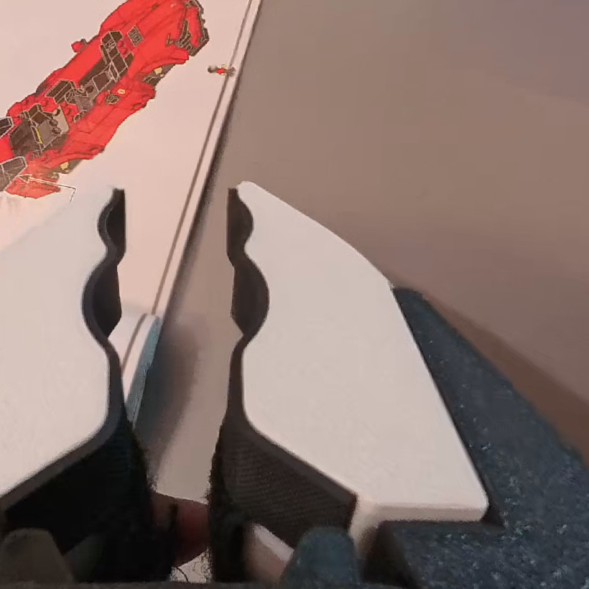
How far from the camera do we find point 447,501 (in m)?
0.071

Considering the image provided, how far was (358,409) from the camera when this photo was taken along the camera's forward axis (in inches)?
3.13

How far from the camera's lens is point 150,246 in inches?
7.74

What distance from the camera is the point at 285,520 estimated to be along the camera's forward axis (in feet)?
0.253

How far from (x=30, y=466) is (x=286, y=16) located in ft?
0.720

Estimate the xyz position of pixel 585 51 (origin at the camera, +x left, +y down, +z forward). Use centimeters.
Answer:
(-10.6, -9.4, 23.9)

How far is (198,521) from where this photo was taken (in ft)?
0.572

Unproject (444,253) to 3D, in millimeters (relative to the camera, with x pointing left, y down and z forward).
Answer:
(-46, -15, 208)

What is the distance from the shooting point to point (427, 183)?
216 millimetres

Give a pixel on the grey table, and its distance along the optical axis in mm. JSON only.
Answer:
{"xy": [532, 138], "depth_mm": 225}

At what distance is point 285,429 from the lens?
0.247 feet

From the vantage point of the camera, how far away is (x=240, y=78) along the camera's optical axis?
0.224 m

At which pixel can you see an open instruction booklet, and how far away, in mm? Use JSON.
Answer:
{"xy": [85, 79], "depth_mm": 217}
